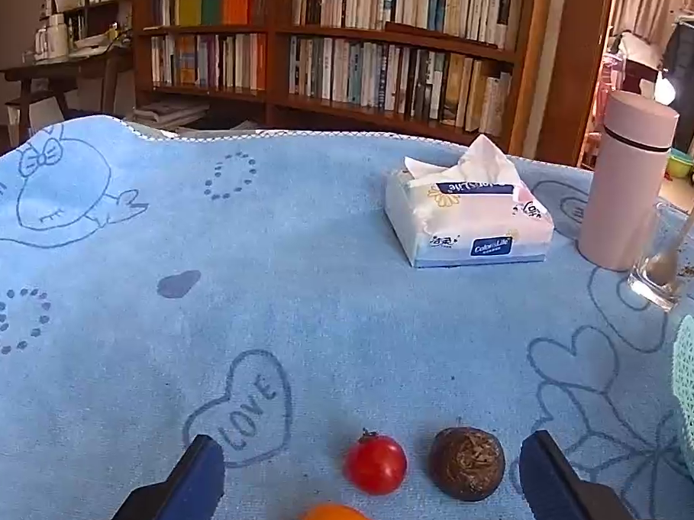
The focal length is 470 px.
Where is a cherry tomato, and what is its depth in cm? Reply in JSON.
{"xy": [374, 463], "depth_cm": 21.1}
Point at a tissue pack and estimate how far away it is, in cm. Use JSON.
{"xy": [468, 226], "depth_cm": 35.3}
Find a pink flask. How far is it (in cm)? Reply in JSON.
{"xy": [624, 192], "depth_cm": 35.2}
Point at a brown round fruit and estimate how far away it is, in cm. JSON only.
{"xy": [466, 463], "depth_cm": 21.6}
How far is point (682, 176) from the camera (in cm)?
341.9
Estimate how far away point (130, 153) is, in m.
0.436
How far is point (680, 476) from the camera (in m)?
0.231
